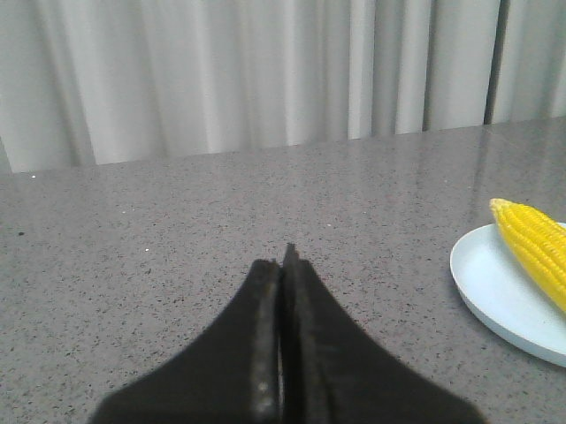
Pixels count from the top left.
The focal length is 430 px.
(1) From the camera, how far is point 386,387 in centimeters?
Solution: 6 cm.
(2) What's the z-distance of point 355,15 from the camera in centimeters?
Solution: 67 cm.
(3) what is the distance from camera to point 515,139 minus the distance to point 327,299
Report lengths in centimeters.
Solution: 60 cm.
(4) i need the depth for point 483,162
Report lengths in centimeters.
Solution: 62 cm.
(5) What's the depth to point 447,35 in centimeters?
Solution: 71 cm.
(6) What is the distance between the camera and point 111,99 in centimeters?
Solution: 66 cm.
